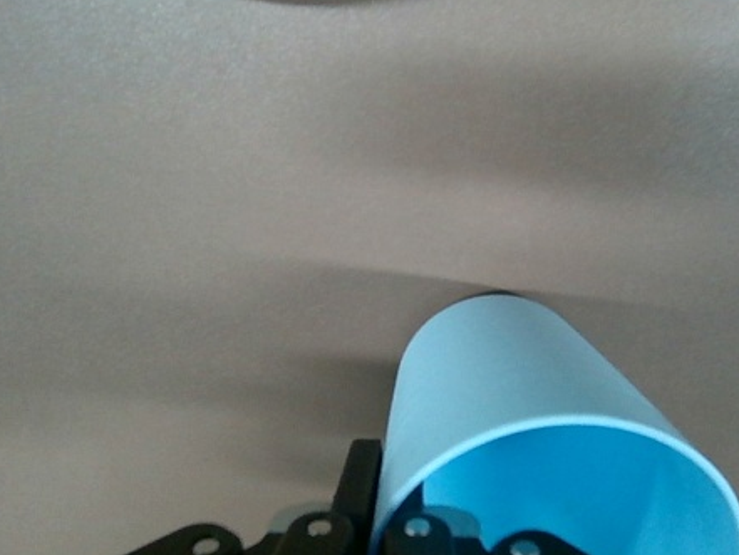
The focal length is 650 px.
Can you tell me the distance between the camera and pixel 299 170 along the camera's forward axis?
187 mm

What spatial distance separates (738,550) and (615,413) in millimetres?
37

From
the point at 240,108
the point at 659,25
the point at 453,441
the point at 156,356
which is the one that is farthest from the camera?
the point at 156,356

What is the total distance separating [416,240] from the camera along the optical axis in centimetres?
19.1

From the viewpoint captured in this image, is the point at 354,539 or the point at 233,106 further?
the point at 233,106

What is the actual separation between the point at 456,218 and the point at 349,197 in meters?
0.032

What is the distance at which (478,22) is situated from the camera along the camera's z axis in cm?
16.8

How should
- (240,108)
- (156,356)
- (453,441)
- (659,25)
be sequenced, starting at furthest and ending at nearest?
(156,356)
(240,108)
(659,25)
(453,441)

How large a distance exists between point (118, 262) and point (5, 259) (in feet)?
0.115

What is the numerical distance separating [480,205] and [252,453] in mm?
113

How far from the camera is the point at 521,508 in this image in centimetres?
19.5

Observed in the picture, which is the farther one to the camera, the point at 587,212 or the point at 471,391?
the point at 587,212

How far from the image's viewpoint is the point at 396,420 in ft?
0.523

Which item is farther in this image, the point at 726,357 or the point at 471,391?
the point at 726,357

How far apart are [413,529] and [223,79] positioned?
0.417 ft

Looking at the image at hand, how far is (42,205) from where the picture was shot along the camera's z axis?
0.656 feet

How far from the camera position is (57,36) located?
18.2 cm

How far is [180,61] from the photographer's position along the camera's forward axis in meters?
0.181

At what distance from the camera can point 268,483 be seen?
226 millimetres

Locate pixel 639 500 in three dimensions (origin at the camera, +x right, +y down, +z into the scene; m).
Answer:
(0.068, 0.056, 0.160)

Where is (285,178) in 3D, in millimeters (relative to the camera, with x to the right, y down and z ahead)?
(-24, -29, 189)

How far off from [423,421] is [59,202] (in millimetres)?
130

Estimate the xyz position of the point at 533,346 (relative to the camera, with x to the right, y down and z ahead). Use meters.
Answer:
(0.040, 0.017, 0.157)
